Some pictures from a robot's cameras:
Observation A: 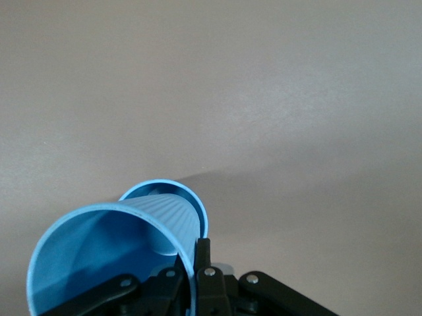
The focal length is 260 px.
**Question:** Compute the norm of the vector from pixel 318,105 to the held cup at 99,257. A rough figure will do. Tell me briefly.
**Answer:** Straight line: 312 mm.

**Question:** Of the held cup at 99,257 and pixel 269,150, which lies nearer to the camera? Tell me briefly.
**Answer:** The held cup at 99,257, I think.

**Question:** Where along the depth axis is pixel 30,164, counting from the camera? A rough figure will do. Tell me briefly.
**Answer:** 298 mm, roughly.

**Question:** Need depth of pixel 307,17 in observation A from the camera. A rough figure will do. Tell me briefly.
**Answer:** Maybe 341 mm.

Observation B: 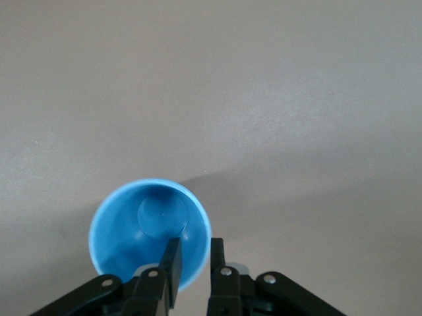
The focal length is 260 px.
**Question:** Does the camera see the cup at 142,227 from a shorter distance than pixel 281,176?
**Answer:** yes

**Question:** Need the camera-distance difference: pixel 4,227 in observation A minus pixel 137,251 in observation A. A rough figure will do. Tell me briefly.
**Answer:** by 83 mm

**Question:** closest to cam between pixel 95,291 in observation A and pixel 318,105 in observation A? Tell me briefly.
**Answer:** Pixel 95,291 in observation A.

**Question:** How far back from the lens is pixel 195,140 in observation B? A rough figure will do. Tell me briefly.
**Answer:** 305 mm from the camera.

